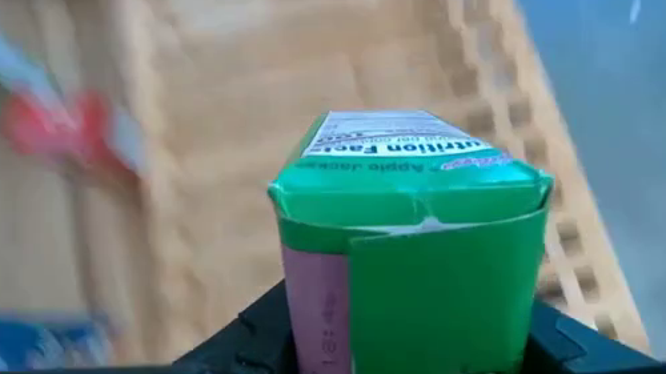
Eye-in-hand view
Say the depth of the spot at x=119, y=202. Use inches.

Maybe 16.9 in.

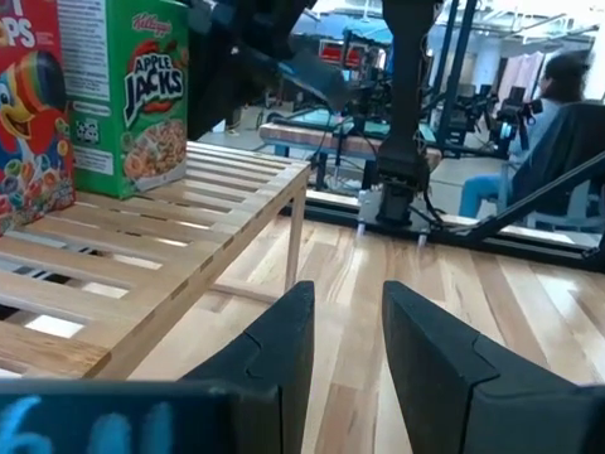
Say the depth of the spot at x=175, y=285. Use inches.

Maybe 6.9 in.

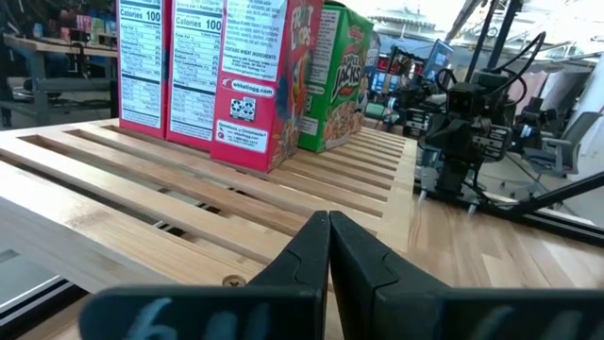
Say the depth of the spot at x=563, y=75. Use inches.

Maybe 153.6 in.

